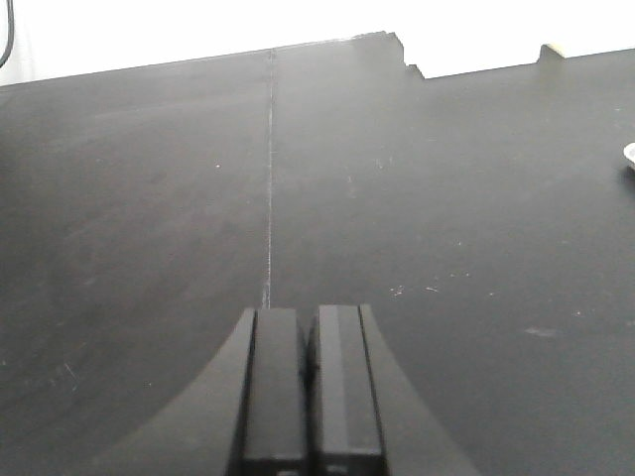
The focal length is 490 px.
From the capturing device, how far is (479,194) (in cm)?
37.2

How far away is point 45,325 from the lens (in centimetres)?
31.6

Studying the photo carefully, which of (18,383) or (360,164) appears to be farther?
(360,164)

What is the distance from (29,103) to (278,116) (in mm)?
371

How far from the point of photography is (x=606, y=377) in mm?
240

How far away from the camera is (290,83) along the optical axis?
615 millimetres

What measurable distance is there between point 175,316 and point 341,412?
0.248m

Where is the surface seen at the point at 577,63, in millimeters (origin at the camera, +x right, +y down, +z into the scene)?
(298, -169, 546)

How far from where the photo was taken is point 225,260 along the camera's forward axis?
0.347 m

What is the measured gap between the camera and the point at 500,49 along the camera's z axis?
54.8 cm

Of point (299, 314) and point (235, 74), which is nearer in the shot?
point (299, 314)

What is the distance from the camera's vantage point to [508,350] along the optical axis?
258mm

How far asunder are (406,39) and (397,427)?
636mm

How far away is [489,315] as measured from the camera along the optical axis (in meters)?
0.278

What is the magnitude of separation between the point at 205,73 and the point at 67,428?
0.530 meters

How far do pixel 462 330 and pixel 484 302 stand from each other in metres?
0.026

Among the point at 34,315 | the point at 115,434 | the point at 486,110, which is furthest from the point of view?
the point at 486,110

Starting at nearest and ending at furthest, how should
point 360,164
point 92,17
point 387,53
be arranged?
point 360,164, point 387,53, point 92,17

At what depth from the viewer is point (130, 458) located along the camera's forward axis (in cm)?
6.4

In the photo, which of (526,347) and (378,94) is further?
(378,94)

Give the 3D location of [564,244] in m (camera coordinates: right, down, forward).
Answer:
(0.164, 0.018, 0.317)

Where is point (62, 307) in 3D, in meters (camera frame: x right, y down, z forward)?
(-0.165, 0.061, 0.328)

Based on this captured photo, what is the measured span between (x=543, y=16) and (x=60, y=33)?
644 millimetres
